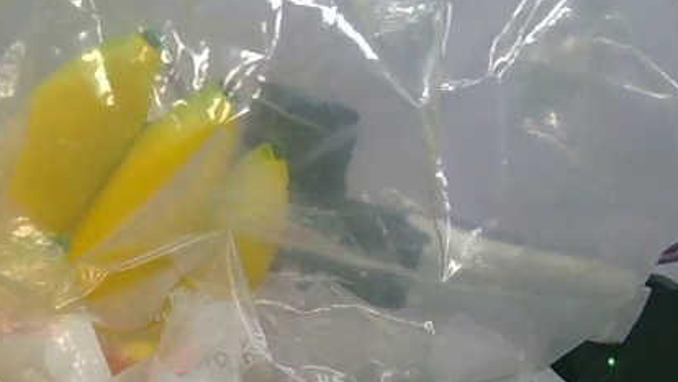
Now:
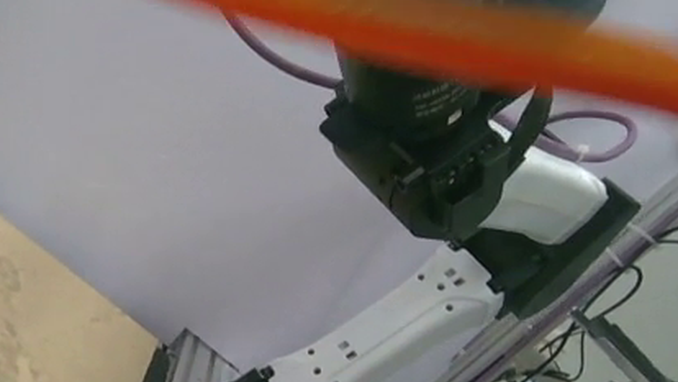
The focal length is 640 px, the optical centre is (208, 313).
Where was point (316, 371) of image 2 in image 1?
out of view
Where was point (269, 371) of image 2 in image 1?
out of view
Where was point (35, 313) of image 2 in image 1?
out of view
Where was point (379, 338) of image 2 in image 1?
out of view
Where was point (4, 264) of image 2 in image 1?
out of view
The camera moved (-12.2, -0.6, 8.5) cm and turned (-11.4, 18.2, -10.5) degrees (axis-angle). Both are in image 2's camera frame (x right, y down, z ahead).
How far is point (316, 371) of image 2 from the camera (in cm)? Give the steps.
In image 1: out of view, so can't triangulate
Estimated depth ~ 51.3 cm
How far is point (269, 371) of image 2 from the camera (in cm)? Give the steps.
In image 1: out of view, so can't triangulate
Estimated depth ~ 51.9 cm
